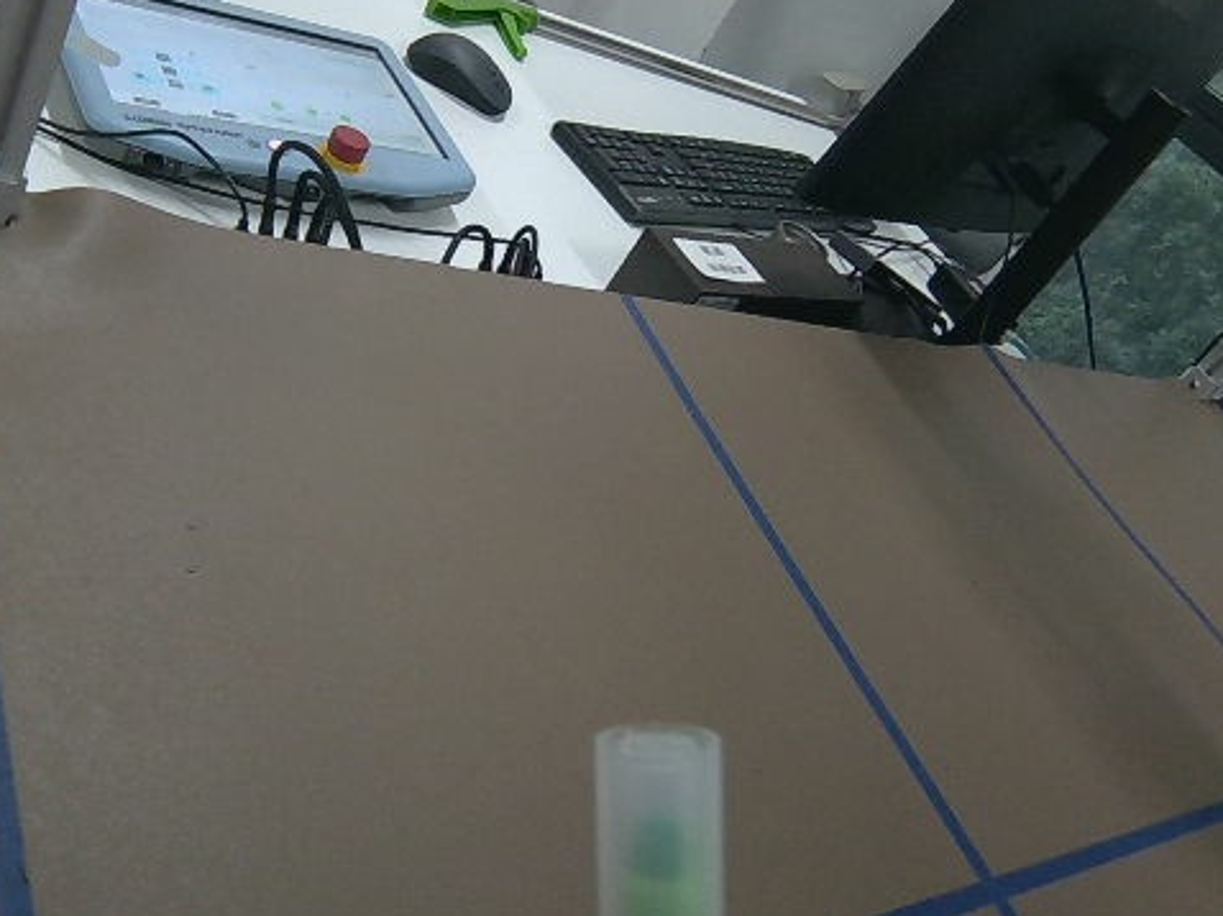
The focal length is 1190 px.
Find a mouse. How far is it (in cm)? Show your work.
Location: (443, 57)
Edge pixels: (414, 41), (509, 96)
Span in pixels = √((509 − 414)² + (96 − 41)²) = 110 px
Physical span ≈ 10.2 cm
Distance from the camera = focal length × physical span ÷ span in pixels = 1190 × 10.2 ÷ 110 = 110.3 cm
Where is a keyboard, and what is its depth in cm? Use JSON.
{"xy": [656, 177], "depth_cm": 117.4}
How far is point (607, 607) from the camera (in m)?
0.535
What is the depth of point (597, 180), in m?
1.128
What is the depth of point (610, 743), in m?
0.156
